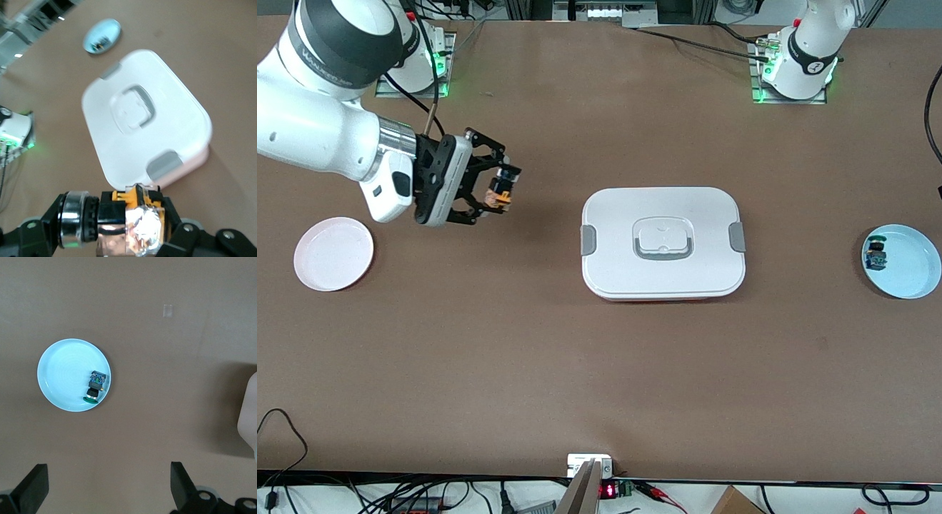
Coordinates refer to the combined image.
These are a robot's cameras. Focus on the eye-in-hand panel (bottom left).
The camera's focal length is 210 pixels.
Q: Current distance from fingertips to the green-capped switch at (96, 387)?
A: Distance from the claw tips to the green-capped switch at (96, 387) is estimated at 13.8in.
